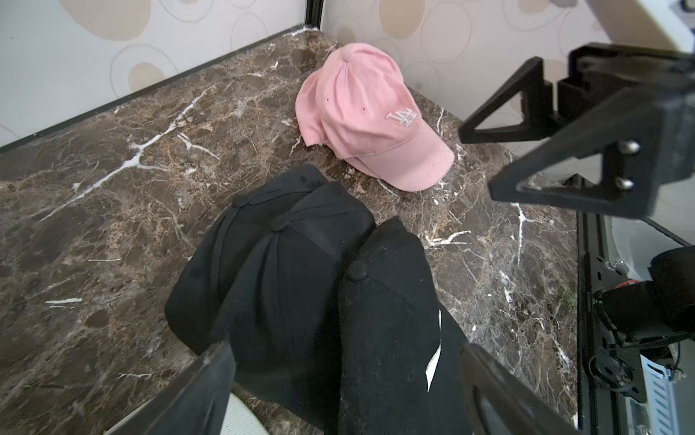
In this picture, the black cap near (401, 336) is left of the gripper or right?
Relative to the gripper, the black cap near (401, 336) is on the right.
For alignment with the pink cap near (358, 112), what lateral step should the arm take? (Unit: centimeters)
The left/right gap between the gripper fingers and the pink cap near (358, 112) measures 2.1 cm right.
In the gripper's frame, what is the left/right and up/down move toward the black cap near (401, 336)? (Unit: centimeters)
In the tool frame, pointing the fingers straight at the black cap near (401, 336) calls for a shift of 3.9 cm right and 5.4 cm down.
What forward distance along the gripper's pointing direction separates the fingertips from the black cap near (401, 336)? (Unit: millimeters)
In the gripper's forward direction, the gap from the tips to the black cap near (401, 336) measures 51 mm.
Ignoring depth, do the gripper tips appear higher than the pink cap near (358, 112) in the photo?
No.
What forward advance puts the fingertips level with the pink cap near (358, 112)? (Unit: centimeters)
In the pointing direction, the distance still to close between the jaws and the pink cap near (358, 112) is 32.0 cm.
